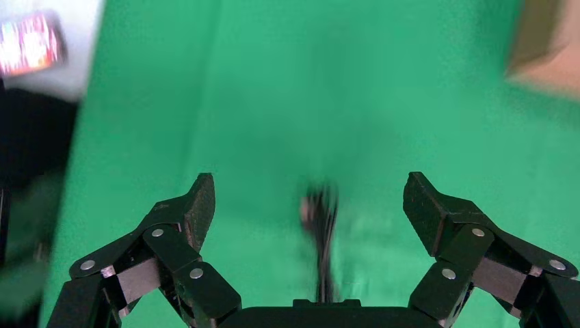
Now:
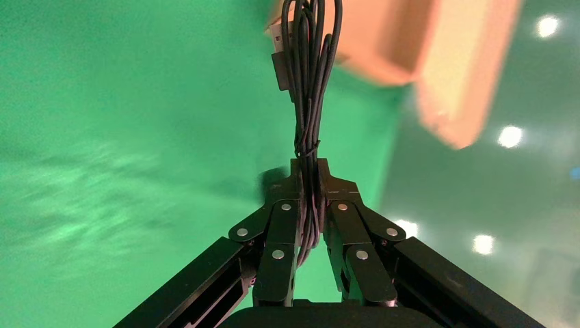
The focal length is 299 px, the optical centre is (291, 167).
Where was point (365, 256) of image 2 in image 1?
on the gripper
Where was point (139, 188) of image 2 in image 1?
[363, 251]
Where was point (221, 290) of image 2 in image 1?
on the gripper
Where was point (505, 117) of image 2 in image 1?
out of view
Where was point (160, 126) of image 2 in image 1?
[382, 185]
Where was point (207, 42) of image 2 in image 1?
[424, 95]
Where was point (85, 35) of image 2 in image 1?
[317, 106]
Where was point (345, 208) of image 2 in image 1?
on the gripper
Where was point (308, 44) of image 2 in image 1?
moved
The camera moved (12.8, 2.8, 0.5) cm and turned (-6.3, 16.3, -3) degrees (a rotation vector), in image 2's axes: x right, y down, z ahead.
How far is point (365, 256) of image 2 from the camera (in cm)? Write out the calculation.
Same point in image 1: it moves with the camera, so can't triangulate
Estimated depth ≈ 8.7 cm
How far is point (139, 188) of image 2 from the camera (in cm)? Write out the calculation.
Same point in image 1: (363, 251)
Lens distortion: small
With the camera's turn undone = (363, 251) rotated by (6.3, -16.3, 3) degrees = (272, 216)
Disparity in x = 272 − 139 = 133 px
Pixels from centre = 272 − 291 = -19 px
Depth = (focal length × move right − pixels from centre × move ahead) / disparity = (299 × 12.8 − (-19) × 0.5) / 133 = (3827.2 − (-9.5)) / 133 = 3836.7 / 133 = 28.8 cm
